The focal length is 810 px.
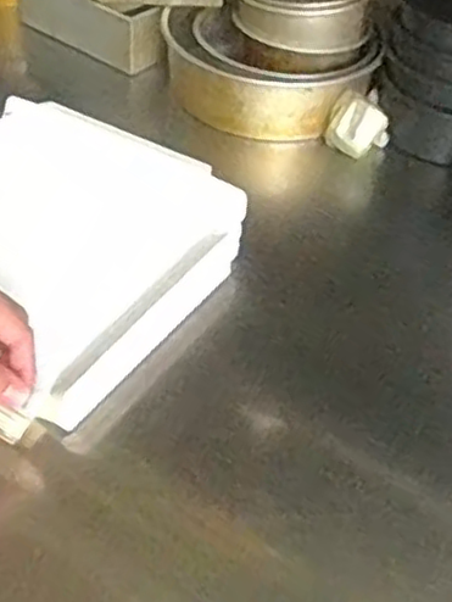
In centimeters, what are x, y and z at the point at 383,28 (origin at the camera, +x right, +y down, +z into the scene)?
(17.4, -30.1, 87.4)

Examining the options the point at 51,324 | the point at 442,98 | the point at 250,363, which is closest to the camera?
the point at 51,324

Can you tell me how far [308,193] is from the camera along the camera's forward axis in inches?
36.45

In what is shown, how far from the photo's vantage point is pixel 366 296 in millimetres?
917

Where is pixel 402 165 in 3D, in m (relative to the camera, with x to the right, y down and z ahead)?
(0.195, -0.150, 0.890)

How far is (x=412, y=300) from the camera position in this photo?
0.885 meters

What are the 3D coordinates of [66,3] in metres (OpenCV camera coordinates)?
(-0.200, -0.372, 0.979)

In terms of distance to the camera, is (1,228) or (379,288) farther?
(379,288)

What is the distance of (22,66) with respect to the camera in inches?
42.40

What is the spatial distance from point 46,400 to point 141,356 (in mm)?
90

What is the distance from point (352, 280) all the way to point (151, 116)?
0.312 metres

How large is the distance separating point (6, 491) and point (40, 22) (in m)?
0.643

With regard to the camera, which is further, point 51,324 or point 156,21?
point 156,21

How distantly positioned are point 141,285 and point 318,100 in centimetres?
31.5

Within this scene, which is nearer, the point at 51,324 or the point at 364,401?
the point at 51,324

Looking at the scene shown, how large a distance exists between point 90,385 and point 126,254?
141mm

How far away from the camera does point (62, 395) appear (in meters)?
0.600

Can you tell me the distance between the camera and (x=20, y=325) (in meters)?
0.565

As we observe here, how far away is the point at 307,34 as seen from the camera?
2.875 ft

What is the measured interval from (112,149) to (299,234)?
262mm

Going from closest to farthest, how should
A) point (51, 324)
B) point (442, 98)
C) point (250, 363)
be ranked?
point (51, 324), point (442, 98), point (250, 363)

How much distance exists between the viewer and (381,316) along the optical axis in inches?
35.72

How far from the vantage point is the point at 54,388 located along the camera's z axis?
1.977ft
